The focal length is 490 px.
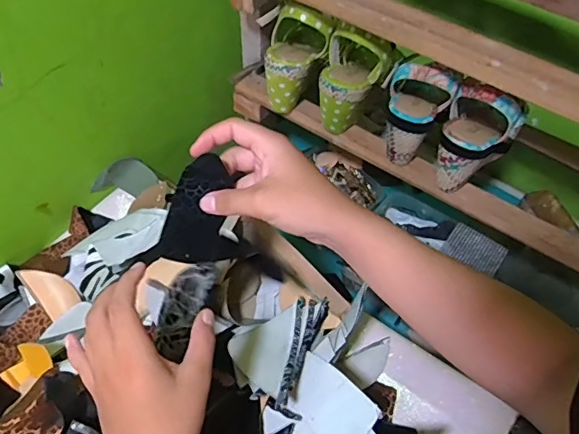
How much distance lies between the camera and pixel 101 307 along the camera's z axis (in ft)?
1.125

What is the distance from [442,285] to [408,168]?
33.2 cm

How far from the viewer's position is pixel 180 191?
377mm

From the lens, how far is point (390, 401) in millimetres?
600

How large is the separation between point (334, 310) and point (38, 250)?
1.359ft

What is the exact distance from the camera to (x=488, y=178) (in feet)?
3.264

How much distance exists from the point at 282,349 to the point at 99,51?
0.413 metres

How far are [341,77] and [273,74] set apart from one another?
92 mm

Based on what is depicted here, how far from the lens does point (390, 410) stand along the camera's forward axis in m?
0.596

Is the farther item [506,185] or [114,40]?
[506,185]

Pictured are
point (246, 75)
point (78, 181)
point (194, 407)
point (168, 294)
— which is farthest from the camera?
point (246, 75)

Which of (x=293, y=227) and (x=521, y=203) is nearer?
(x=293, y=227)

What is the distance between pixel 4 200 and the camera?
23.39 inches

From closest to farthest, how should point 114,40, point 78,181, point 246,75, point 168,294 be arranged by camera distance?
point 168,294
point 114,40
point 78,181
point 246,75

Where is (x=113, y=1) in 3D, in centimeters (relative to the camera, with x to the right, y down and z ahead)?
(-20.4, -25.1, 57.4)

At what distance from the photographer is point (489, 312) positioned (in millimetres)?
358

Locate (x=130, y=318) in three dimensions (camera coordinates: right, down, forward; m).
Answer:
(-0.107, 0.068, 0.332)

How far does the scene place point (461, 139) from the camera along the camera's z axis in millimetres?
562

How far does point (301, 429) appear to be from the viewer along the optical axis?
46.7cm

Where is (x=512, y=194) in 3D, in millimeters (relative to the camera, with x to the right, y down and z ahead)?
(439, -45, 975)

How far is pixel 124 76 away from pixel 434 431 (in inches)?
23.23

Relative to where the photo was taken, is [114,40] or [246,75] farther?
[246,75]

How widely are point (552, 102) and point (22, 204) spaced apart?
614mm
